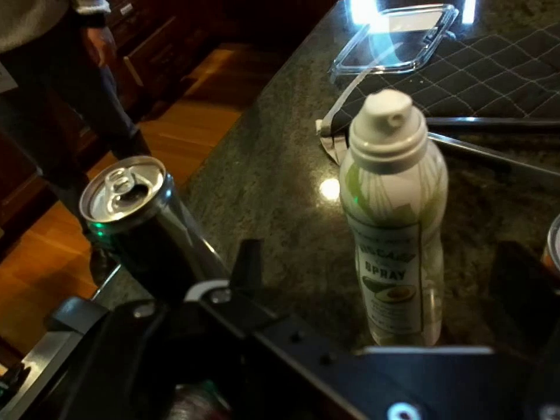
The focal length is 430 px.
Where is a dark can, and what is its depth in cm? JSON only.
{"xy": [164, 251], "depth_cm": 27.3}
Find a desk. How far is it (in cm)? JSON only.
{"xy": [280, 170], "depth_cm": 47.5}
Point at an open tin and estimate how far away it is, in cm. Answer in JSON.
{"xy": [555, 239], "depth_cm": 28.6}
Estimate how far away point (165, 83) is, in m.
2.41
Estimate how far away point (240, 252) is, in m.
0.14
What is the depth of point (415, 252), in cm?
22.2
